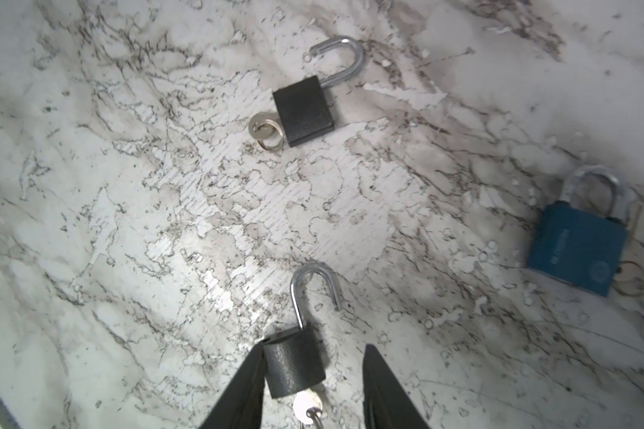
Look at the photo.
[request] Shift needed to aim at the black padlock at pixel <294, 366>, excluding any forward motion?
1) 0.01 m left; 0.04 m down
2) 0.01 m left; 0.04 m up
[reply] 1
